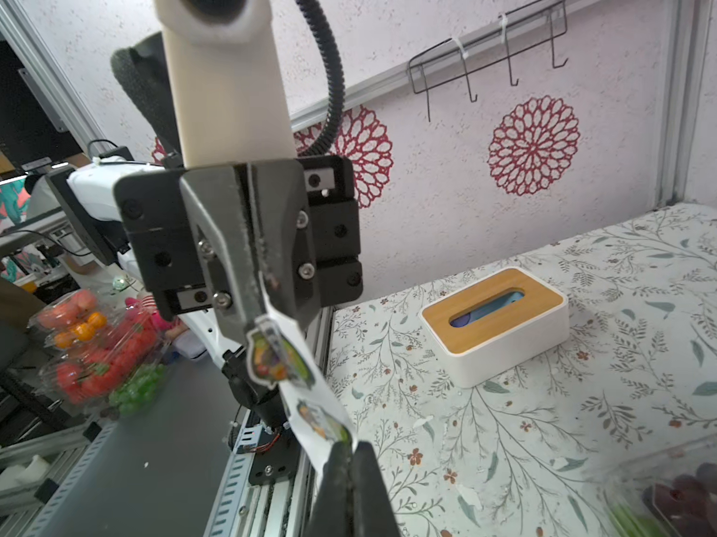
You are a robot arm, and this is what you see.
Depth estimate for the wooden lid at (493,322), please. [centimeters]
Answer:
44 centimeters
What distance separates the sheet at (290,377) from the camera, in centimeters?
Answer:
9 centimeters
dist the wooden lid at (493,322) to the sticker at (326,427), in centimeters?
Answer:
40 centimeters
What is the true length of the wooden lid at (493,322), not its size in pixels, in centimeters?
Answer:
17 centimeters
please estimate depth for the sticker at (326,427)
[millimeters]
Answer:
93 millimeters
